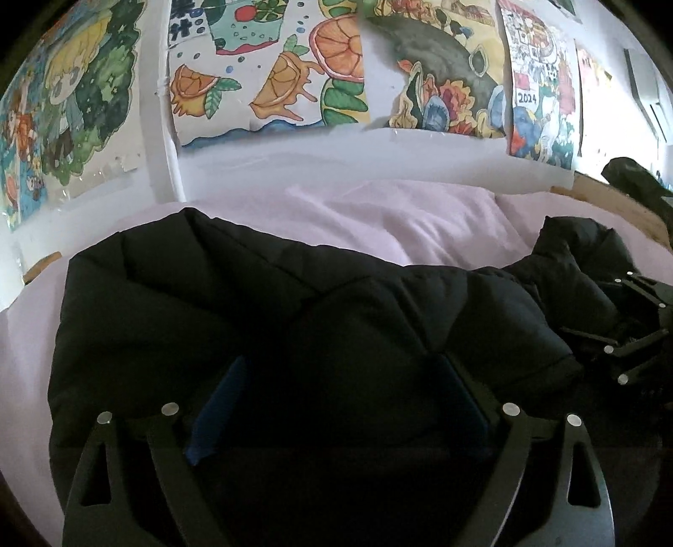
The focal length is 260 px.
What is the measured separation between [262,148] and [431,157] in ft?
0.83

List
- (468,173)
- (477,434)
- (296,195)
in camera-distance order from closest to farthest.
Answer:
(477,434) < (296,195) < (468,173)

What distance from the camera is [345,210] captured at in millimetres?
235

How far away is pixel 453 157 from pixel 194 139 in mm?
389

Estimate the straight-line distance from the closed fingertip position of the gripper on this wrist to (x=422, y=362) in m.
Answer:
0.05

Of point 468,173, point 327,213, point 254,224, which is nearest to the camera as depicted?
point 254,224

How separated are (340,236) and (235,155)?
21.8 centimetres

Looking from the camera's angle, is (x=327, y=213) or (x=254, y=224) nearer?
(x=254, y=224)

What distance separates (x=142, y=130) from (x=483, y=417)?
443 mm

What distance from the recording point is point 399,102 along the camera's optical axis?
0.30 metres

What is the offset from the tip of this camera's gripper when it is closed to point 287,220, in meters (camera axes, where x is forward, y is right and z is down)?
(0.075, -0.041, -0.087)

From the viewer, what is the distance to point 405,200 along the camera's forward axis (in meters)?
0.27

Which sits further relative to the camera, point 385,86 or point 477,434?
point 385,86

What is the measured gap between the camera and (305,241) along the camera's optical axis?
0.18 m

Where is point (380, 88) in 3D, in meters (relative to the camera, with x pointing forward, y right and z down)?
(0.281, 0.061, -0.273)

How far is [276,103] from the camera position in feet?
0.86

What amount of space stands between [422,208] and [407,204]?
0.02m

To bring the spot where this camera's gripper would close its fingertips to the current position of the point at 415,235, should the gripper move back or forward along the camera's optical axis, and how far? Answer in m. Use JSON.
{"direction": "forward", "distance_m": 0.085}

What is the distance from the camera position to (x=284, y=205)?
0.23m

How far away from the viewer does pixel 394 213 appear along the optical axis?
236 mm

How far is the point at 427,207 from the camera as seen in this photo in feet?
0.86

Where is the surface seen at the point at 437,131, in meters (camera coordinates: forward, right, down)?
(0.328, 0.155, -0.236)

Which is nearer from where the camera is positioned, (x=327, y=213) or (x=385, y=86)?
(x=327, y=213)

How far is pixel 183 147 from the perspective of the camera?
0.876 ft

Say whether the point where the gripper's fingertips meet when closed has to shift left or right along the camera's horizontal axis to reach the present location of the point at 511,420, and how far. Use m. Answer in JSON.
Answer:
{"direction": "right", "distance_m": 0.055}

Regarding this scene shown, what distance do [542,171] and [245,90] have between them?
22.64 inches

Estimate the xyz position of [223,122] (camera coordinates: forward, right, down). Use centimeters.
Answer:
(26.0, -14.6, -20.7)
